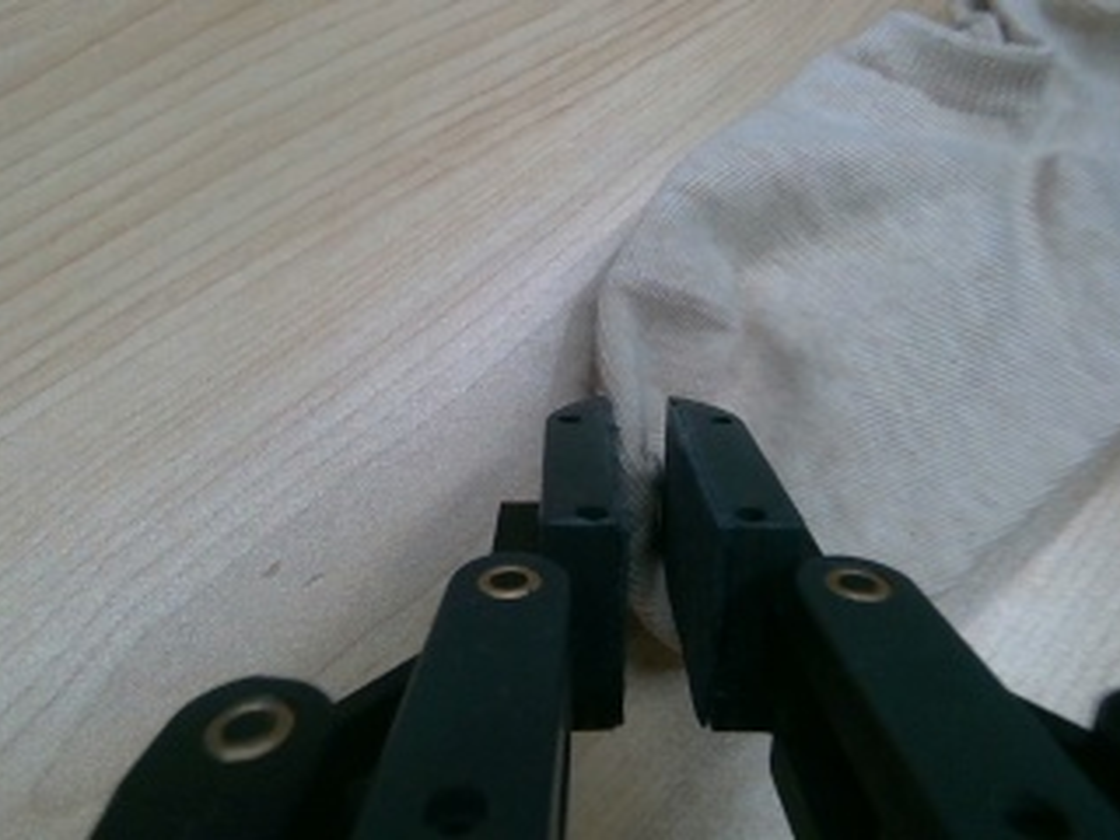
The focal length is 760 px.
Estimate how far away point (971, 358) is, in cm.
11.5
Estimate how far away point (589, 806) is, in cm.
10.4
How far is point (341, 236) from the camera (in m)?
0.14
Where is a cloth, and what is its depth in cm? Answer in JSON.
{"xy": [925, 271], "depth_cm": 12.5}
